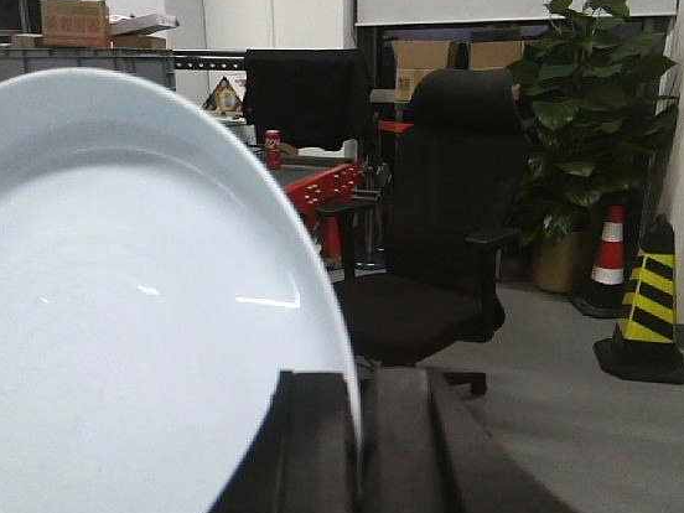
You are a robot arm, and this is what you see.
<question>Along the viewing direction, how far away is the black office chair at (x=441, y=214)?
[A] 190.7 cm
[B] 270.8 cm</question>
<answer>A</answer>
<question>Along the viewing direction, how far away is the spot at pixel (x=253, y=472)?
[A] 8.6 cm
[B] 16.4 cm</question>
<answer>A</answer>
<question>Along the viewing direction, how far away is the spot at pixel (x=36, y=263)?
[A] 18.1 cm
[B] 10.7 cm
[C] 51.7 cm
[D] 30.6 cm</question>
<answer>A</answer>
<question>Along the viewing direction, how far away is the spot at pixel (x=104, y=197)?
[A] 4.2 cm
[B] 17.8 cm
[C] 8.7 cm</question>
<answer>B</answer>
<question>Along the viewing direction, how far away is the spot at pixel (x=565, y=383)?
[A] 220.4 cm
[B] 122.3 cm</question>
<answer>A</answer>
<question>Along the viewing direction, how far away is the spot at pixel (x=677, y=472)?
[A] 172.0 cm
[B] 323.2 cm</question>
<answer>A</answer>
